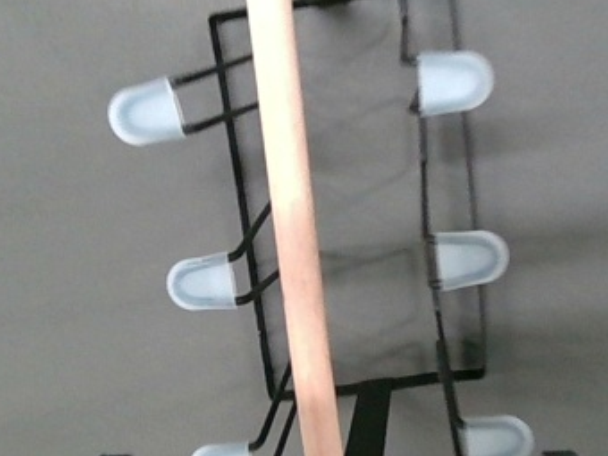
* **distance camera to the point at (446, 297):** 0.397 m.
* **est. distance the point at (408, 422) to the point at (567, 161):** 0.182 m.
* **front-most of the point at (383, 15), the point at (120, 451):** The point at (383, 15).
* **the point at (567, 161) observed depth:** 0.371 m.
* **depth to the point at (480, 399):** 0.408 m.
